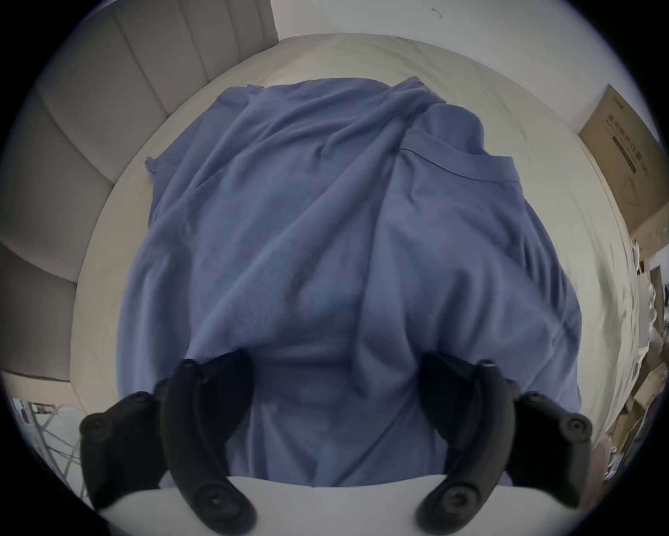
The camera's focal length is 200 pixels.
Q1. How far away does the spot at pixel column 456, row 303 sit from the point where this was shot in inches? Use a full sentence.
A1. The scene depth at the spot at pixel column 456, row 303 is 3.1 inches.

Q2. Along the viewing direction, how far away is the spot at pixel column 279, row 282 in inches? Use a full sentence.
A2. The spot at pixel column 279, row 282 sits 3.3 inches from the camera.

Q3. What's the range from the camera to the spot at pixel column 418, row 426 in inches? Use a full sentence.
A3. The photo places the spot at pixel column 418, row 426 at a depth of 2.9 inches.

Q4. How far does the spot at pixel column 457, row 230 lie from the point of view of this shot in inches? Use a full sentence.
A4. The spot at pixel column 457, row 230 sits 3.4 inches from the camera.

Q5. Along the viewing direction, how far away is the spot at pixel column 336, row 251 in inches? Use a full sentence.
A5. The z-distance from the camera to the spot at pixel column 336, row 251 is 3.6 inches.

